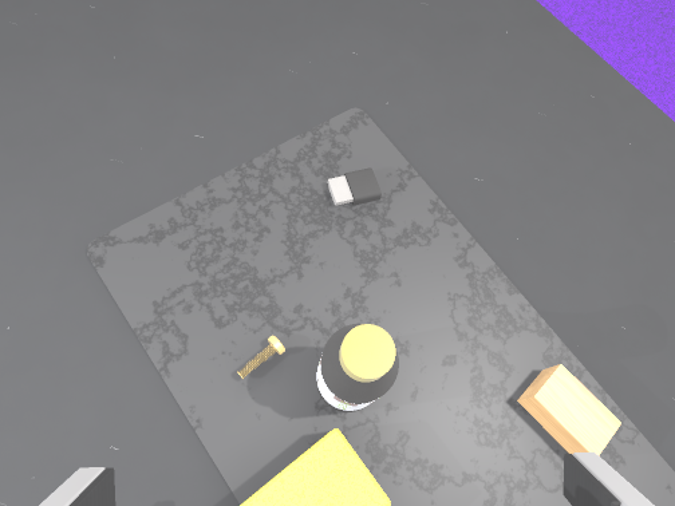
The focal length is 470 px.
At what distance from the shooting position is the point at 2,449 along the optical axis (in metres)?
0.319

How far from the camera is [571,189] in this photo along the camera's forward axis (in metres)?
0.442

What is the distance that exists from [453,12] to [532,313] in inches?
13.82

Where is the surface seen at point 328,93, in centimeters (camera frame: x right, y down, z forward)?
(-0.8, -15.6, 46.0)

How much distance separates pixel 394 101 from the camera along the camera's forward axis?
0.464 m

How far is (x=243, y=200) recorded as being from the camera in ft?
1.323

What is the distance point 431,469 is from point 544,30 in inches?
19.14

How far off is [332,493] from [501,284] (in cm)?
21.7

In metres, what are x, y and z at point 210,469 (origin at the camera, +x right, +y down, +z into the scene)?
(-0.085, 0.147, 0.323)

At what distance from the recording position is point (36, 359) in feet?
1.123

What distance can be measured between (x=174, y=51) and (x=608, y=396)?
0.495 metres

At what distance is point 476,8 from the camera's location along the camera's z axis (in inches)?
20.79

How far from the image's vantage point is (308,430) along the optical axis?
1.100 ft

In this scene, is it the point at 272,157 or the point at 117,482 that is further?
the point at 272,157

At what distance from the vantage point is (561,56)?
512mm

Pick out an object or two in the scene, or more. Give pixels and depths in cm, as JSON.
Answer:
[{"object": "bolt", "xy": [263, 356], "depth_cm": 34.3}, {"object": "bottle", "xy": [356, 367], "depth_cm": 25.0}, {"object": "plug", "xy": [355, 188], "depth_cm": 40.2}, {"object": "block", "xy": [569, 411], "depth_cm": 32.7}]
